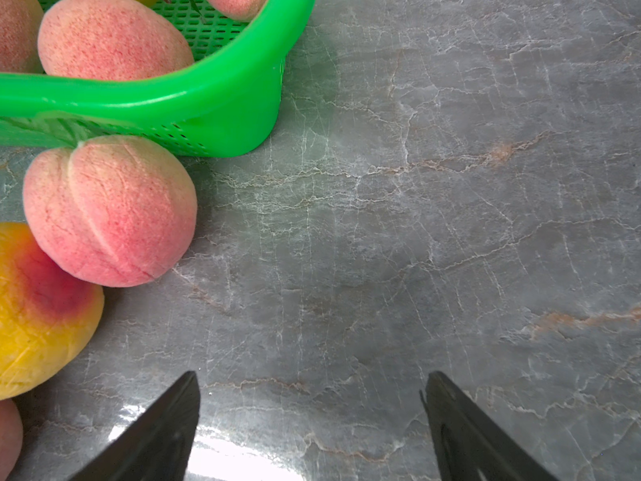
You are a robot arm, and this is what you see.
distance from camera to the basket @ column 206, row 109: 9.5 centimeters
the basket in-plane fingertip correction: left 3.7 centimeters, then up 8.2 centimeters
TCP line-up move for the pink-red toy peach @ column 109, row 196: left 9.0 centimeters, then up 4.8 centimeters
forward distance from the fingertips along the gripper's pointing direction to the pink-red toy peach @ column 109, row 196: 5.2 centimeters
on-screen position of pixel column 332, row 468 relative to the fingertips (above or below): below
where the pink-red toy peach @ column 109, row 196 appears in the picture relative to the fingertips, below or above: above
